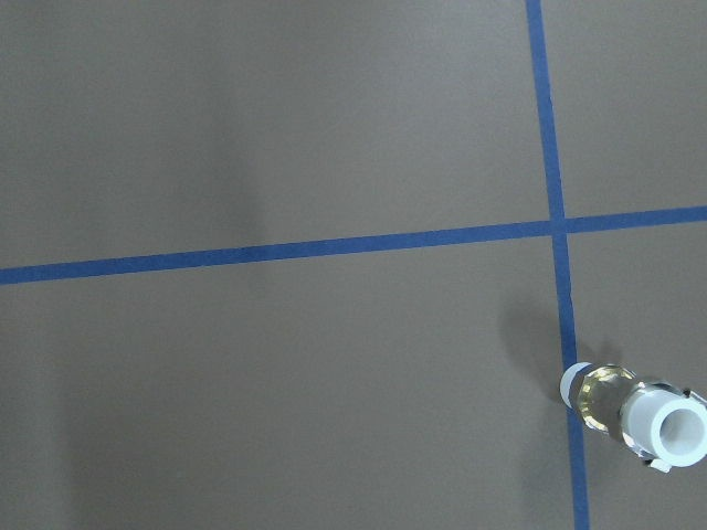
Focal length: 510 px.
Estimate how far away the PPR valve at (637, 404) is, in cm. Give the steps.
Physical span ≈ 3.6 cm
Edge pixels: (624, 444), (646, 378)
Span in the image = √((646 - 624)² + (444 - 378)²) = 70 px
Distance = focal length · physical span / span in the image = 510 · 3.6 / 70 = 26.2 cm
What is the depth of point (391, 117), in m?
0.34
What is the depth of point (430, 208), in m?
0.34
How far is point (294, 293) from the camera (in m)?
0.33
